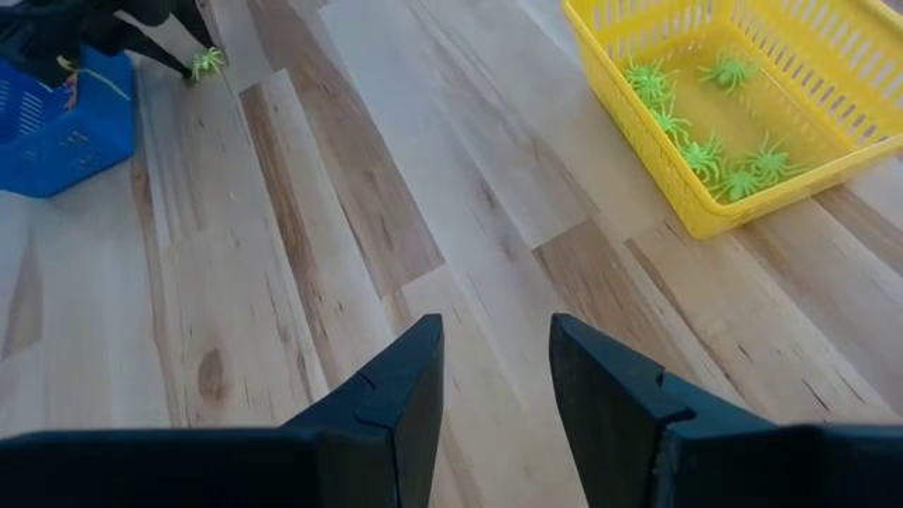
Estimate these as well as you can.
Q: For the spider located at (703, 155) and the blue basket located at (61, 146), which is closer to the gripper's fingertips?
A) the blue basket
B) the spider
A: B
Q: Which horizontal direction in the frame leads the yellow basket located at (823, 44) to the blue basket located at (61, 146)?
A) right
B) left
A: B
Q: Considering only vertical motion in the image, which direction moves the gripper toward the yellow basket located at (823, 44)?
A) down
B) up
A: B
